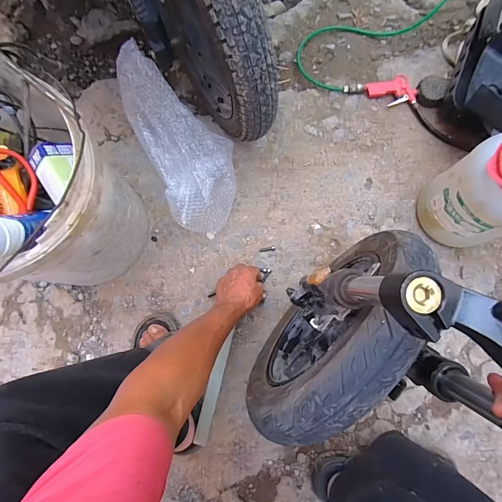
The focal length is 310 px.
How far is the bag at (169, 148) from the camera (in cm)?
65.8
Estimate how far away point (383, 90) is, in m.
0.78
